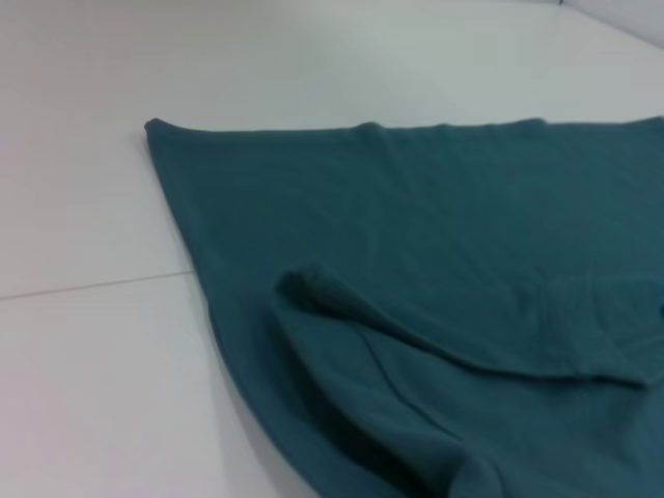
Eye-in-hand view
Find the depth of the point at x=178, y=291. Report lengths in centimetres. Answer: It's 34.0 cm away.
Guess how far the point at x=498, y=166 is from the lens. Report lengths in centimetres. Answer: It's 52.2 cm away.
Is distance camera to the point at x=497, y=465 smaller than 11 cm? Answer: No.
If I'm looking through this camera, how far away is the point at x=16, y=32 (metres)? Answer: Approximately 0.608 m.
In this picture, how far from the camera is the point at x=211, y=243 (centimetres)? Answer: Around 37.5 cm.
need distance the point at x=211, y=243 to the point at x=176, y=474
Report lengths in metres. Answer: I get 0.155 m.
